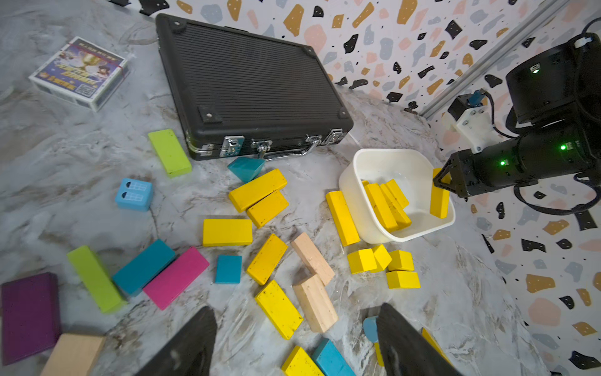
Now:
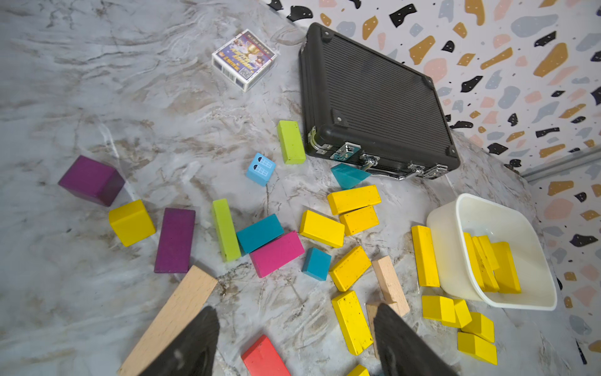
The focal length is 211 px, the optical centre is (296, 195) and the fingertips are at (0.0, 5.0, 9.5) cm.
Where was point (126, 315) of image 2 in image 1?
out of view
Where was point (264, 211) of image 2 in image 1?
[154, 237]
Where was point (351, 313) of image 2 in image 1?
[274, 302]
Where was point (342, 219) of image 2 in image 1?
[249, 214]
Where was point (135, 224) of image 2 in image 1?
out of view
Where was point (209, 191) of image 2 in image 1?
[71, 242]
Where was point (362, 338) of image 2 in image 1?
[290, 321]
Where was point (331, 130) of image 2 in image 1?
[203, 129]
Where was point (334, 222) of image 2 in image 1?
[238, 221]
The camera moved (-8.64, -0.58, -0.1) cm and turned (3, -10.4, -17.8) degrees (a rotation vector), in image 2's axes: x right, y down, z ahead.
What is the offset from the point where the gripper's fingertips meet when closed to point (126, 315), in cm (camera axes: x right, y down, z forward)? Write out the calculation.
In image 1: out of view, so can't triangulate
Estimated depth ≈ 18.7 cm
Right of the camera ≈ -15.2 cm
Down from the camera ≈ 9.9 cm
From the fingertips = (right, down, depth) - fingertips = (-15.2, 9.9, 18.7) - (0.0, 5.0, 9.5) = (-15.2, 4.9, 9.2) cm
Between the fingers? no
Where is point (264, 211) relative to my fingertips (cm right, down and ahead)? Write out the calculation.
In image 1: (154, 237)
Lens distortion: small
With the camera's turn undone = (154, 237) rotated by (-3, 10.4, 17.8) degrees = (196, 208)
Shift in x = 196 - 264 = -68 px
Pixels from centre = 196 - 296 = -100 px
Depth = (focal length × move right - pixels from centre × move ahead) / shift = (211 × (-8.64) - (-100) × (-0.1)) / (-68) = (-1823.04 - 10) / (-68) = -1833.04 / (-68) = 27.0 cm
Right of the camera = (x - centre x) × depth / focal length = (264 - 296) × 27.0 / 211 = -4.1 cm
Down from the camera = (y - centre y) × depth / focal length = (211 - 195) × 27.0 / 211 = 2.0 cm
From the fingertips = (right, down, depth) - fingertips = (-4.1, 2.0, 27.0) - (0.0, 5.0, 9.5) = (-4.1, -3.0, 17.5) cm
Between the fingers? no
